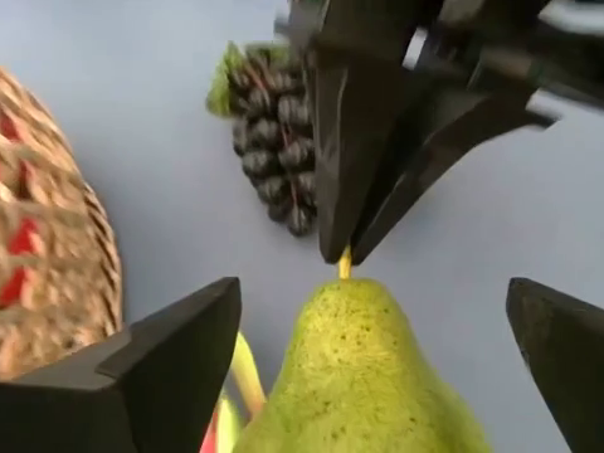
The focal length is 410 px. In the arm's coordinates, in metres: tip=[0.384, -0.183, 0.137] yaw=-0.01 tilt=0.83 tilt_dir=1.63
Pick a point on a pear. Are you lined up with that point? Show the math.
Pear: at (363, 400)
Going straight down, the gripper lands at: (374, 318)
Gap right in the image ≈ -0.004 m
Gap up in the image ≈ -0.024 m
Image right, in the arm's axes = (cos(yaw), sin(yaw)) = (cos(-0.01), sin(-0.01)) = (1.000, -0.010)
Image up, in the arm's axes = (-sin(yaw), cos(yaw)) = (0.010, 1.000)
Move = gap right × image right + gap up × image up = -0.004 × (1.000, -0.010) + (-0.024) × (0.010, 1.000) = (-0.004, -0.024) m
Goal = tip + move = (0.384, -0.183) + (-0.004, -0.024) = (0.380, -0.207) m
Length of the move = √((-0.004)² + (-0.024)²) = 0.024 m
Lined up (within 0.02 m)? 0.024 ≥ 0.02, so no
